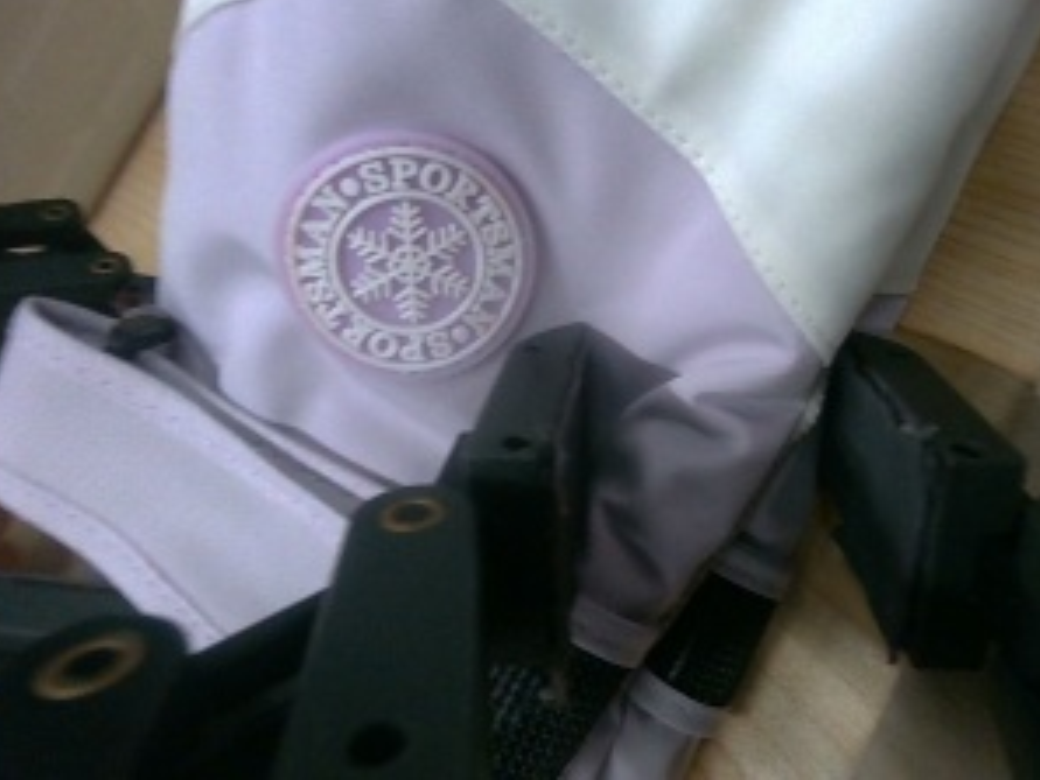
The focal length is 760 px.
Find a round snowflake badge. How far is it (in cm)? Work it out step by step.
Location: (404, 236)
Opposite edges: (285, 253), (530, 253)
Size in pixels = 530 - 285 = 245 px
Real size ~ 2.8 cm
Distance = focal length * real size / size in pixels = 760 * 2.8 / 245 = 8.7 cm
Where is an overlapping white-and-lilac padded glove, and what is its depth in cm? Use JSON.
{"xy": [635, 138], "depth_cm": 8.6}
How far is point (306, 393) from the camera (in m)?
0.106
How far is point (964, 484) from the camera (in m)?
0.066
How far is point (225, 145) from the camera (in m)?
0.090
